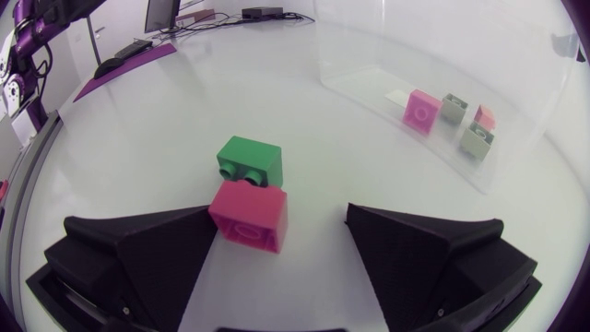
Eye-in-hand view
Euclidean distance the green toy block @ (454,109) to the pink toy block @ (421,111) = 0.06 meters
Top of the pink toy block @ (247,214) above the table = 0.03 meters
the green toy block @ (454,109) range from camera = 0.17 meters
